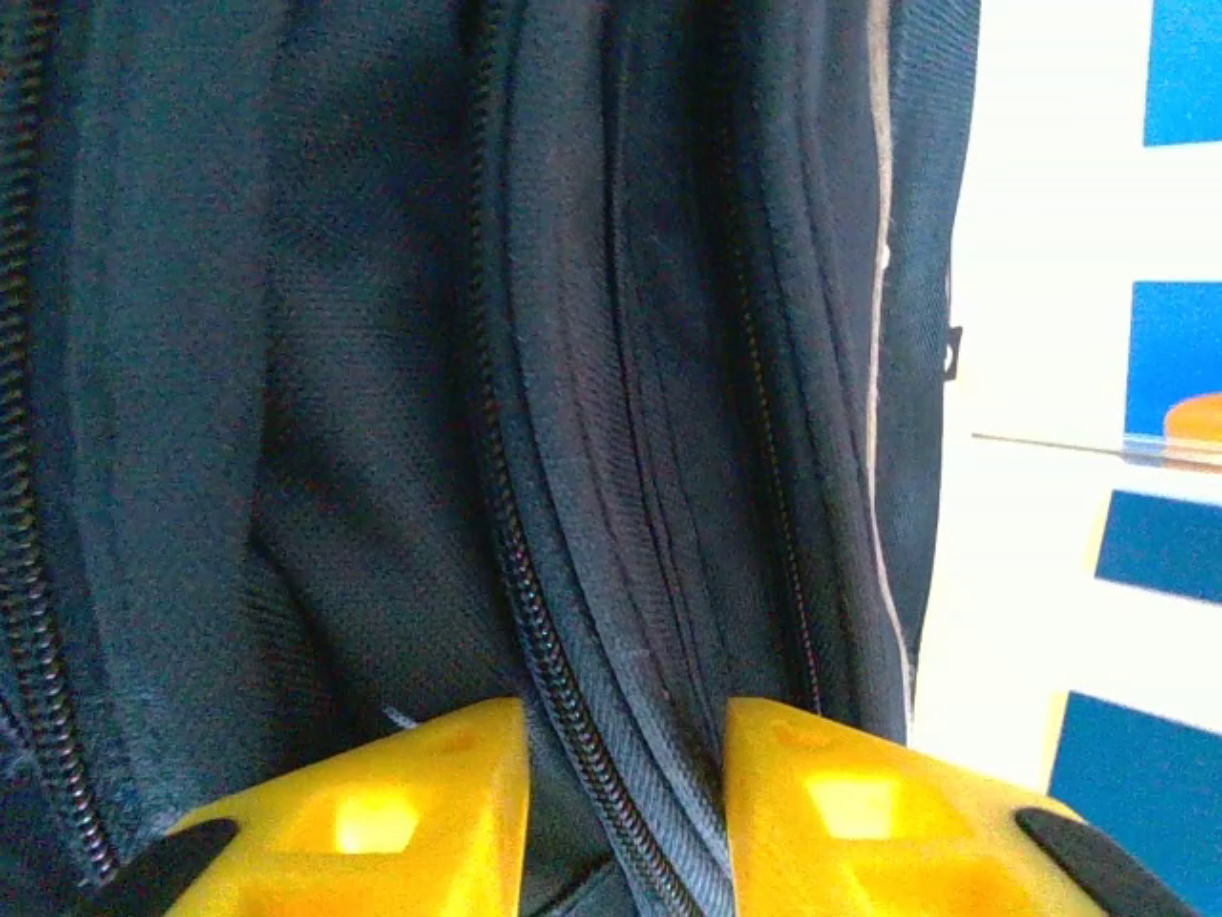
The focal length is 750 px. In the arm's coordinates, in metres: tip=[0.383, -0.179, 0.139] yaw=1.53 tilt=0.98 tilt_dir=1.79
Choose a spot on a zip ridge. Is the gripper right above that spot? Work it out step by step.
Zip ridge: at (611, 767)
Where the gripper would land: (624, 737)
Offset right in the image ~ -0.004 m
Offset up in the image ~ -0.001 m
Image right, in the arm's axes = (cos(yaw), sin(yaw)) = (cos(1.53), sin(1.53)) = (0.041, 0.999)
Image up, in the arm's axes = (-sin(yaw), cos(yaw)) = (-0.999, 0.041)
Move = offset right * image right + offset up * image up = -0.004 * (0.041, 0.999) + (-0.001) * (-0.999, 0.041) = (0.001, -0.004) m
Goal = tip + move = (0.383, -0.179) + (0.001, -0.004) = (0.384, -0.183) m
Length of the move = sqrt(0.001**2 + (-0.004)**2) = 0.004 m
Lined up (within 0.02 m)? 0.004 < 0.02, so yes
